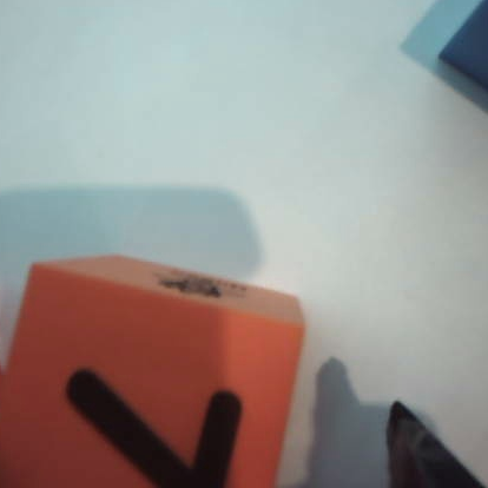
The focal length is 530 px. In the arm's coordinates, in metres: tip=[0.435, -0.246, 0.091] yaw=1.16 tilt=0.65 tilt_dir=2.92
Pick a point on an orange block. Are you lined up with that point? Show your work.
Orange block: pixel (144, 382)
Where the gripper would land if lowered vertically: (185, 420)
Offset right in the picture ≈ -0.007 m
Offset up in the picture ≈ 0.007 m
Picture right, in the arm's axes = (cos(yaw), sin(yaw)) = (cos(1.16), sin(1.16)) = (0.399, 0.917)
Picture up, in the arm's axes = (-sin(yaw), cos(yaw)) = (-0.917, 0.399)
Move = offset right × picture right + offset up × picture up = -0.007 × (0.399, 0.917) + 0.007 × (-0.917, 0.399) = (-0.009, -0.004) m
Goal = tip + move = (0.435, -0.246) + (-0.009, -0.004) = (0.426, -0.250) m
Length of the move = √((-0.009)² + (-0.004)²) = 0.010 m
Lined up (within 0.02 m)? 0.010 < 0.02, so yes
